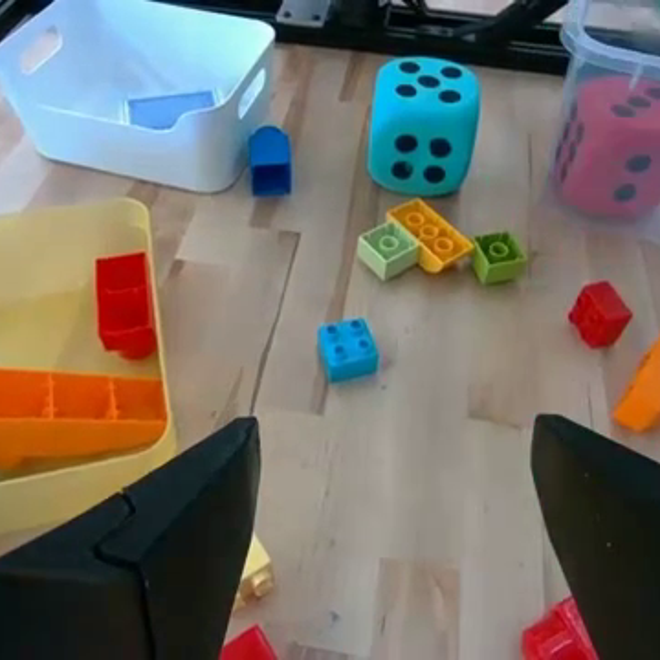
In a y-up frame laid over the photo, is the y component of the offset vector from the die at (426,103) toward the red block at (602,314) negative or positive? Format: JSON
=> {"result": "negative"}
If a robot wrongly reported which side of the blue block at (349,351) the red block at (602,314) is on, what did it report, right or left? Format: JSON
=> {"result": "left"}
If crop_x is updated from the red block at (602,314)'s center x to the die at (426,103)'s center x, does the crop move toward the right or left? Format: JSON
=> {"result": "left"}
